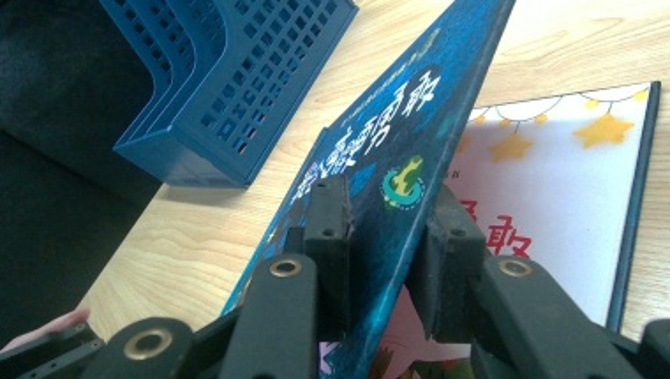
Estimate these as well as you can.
[request] how far away is the surface at (274, 53) from the camera in this shot
[reply] 38.0 centimetres
[request] how far away is the surface at (164, 260) from the camera in this shot
[reply] 40.6 centimetres
[request] how far away is the surface at (217, 193) from the camera in this shot
[reply] 41.2 centimetres
[request] how far away is the surface at (177, 272) from the camera in this shot
[reply] 36.7 centimetres
[request] how far away is the surface at (591, 129) from the camera in this shot
[reply] 15.8 centimetres
[request] how far away is the surface at (200, 184) from the camera in this shot
[reply] 44.7 centimetres
[request] How far is the surface at (115, 9) from where the picture was taken?
[reply] 50.9 centimetres
[request] I'm wondering how far the surface at (591, 129) is from the surface at (115, 9).
[reply] 57.4 centimetres
